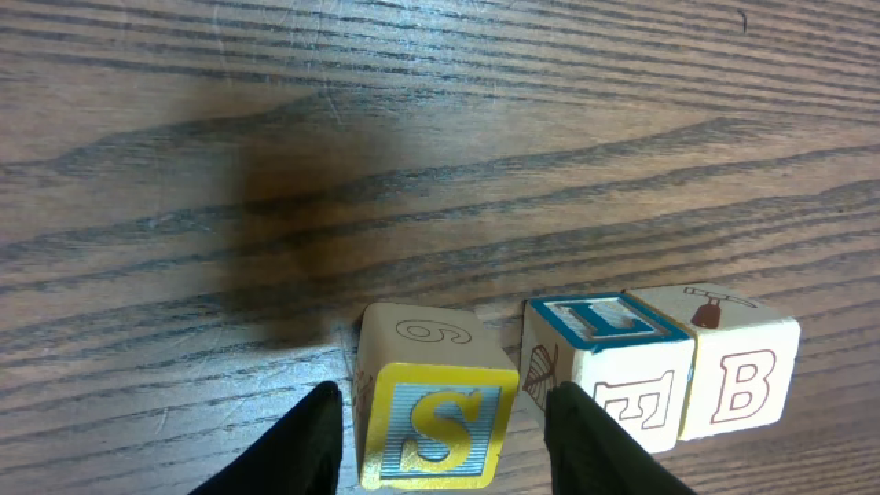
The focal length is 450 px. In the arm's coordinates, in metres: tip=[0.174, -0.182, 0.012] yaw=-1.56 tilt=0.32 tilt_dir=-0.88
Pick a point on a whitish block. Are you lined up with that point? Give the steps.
Whitish block: pixel (747, 334)
Going straight down, the gripper lands at: (437, 406)
Gap right in the picture ≈ 0.075 m
Gap up in the picture ≈ 0.010 m
Picture right, in the arm's axes = (cos(yaw), sin(yaw)) = (cos(-1.56), sin(-1.56)) = (0.011, -1.000)
Picture up, in the arm's axes = (-sin(yaw), cos(yaw)) = (1.000, 0.011)
Move = gap right × picture right + gap up × picture up = 0.075 × (0.011, -1.000) + 0.010 × (1.000, 0.011) = (0.011, -0.075) m
New position = tip + move = (0.174, -0.182) + (0.011, -0.075) = (0.185, -0.257) m
Length of the move = √(0.011² + (-0.075)²) = 0.076 m
Lined up (within 0.02 m)? 0.076 ≥ 0.02, so no
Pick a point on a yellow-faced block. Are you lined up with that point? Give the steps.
Yellow-faced block: pixel (437, 377)
Going straight down, the gripper lands at: (437, 406)
Gap right in the picture ≈ -0.001 m
Gap up in the picture ≈ 0.011 m
Picture right, in the arm's axes = (cos(yaw), sin(yaw)) = (cos(-1.56), sin(-1.56)) = (0.011, -1.000)
Picture up, in the arm's axes = (-sin(yaw), cos(yaw)) = (1.000, 0.011)
Move = gap right × picture right + gap up × picture up = -0.001 × (0.011, -1.000) + 0.011 × (1.000, 0.011) = (0.011, 0.001) m
New position = tip + move = (0.174, -0.182) + (0.011, 0.001) = (0.185, -0.181) m
Length of the move = √(0.011² + 0.001²) = 0.011 m
Lined up (within 0.02 m)? 0.011 < 0.02, so yes
